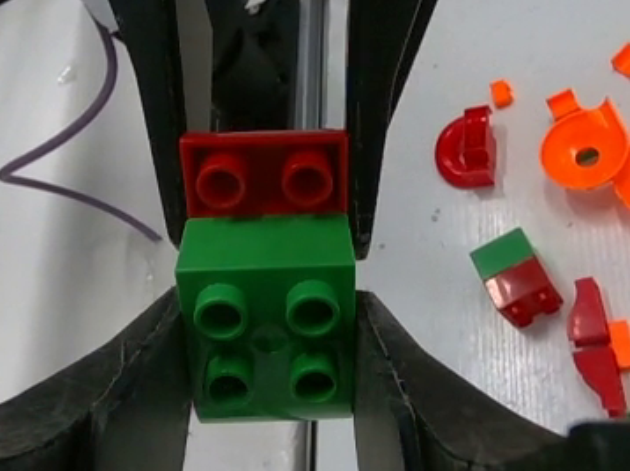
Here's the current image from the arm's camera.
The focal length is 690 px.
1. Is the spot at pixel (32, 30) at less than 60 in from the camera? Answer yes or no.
yes
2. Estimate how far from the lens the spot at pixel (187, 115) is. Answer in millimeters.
140 mm
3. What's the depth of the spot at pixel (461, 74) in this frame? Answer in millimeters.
480 mm
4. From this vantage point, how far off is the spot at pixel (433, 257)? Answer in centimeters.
43.8 cm
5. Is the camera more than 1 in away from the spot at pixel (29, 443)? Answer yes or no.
yes
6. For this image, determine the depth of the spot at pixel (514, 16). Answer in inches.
18.8 in
